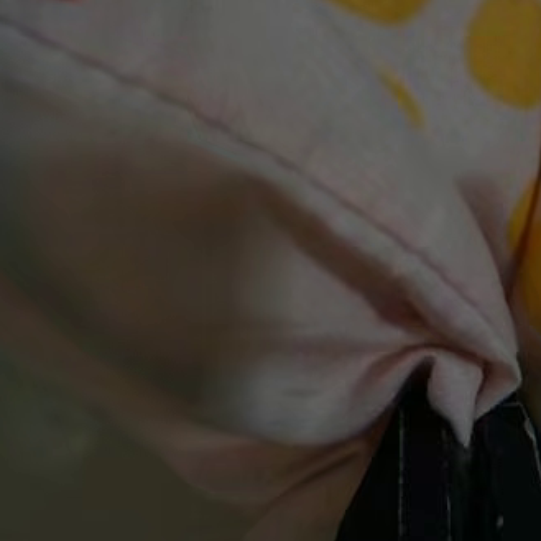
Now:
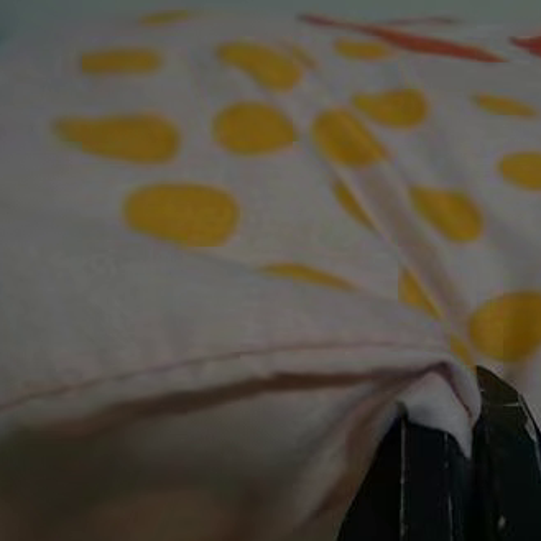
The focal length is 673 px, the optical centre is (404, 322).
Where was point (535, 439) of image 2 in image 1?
on the gripper
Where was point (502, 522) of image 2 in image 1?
on the gripper
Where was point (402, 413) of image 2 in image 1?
moved
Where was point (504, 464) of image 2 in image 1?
on the gripper
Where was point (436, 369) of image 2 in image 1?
moved
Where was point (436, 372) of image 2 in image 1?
moved
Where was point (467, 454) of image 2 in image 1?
on the gripper
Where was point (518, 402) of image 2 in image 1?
on the gripper
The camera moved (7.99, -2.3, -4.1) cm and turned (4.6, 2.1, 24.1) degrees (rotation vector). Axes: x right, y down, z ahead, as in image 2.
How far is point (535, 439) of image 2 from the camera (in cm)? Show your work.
In image 1: it moves with the camera, so can't triangulate
Depth ≈ 8.6 cm
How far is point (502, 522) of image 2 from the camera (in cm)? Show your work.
In image 1: it moves with the camera, so can't triangulate
Depth ≈ 7.3 cm
